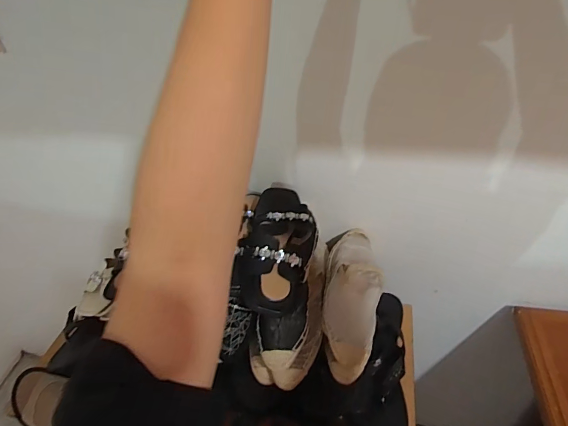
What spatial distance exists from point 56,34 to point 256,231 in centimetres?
64.8

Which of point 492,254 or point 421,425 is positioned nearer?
point 492,254

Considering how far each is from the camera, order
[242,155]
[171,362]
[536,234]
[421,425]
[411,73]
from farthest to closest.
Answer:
[421,425]
[536,234]
[411,73]
[242,155]
[171,362]

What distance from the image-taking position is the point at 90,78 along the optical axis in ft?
3.292

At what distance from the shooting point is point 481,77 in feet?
1.935

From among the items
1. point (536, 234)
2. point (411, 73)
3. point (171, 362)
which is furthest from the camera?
point (536, 234)

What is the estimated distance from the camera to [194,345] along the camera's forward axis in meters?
0.236

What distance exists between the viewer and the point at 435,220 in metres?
0.823

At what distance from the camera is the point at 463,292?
897mm

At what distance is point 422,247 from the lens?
2.841ft

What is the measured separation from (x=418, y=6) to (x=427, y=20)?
23 mm

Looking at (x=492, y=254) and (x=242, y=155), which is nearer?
(x=242, y=155)

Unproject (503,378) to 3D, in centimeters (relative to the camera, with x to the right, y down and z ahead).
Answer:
(77.6, 58.6, 137.2)

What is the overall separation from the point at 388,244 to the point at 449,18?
1.547 feet

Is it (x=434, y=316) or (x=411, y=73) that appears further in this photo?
(x=434, y=316)

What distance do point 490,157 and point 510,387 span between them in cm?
106.6

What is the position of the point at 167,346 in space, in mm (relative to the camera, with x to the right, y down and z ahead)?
(-69, 79, 228)

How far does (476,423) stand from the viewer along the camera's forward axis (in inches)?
52.98

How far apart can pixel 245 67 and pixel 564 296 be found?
2.869 feet

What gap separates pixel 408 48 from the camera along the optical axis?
1.914 ft

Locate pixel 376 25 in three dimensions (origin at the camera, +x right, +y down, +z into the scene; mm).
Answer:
(135, -275, 569)

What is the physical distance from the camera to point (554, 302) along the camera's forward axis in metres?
0.825

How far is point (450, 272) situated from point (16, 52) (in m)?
1.031
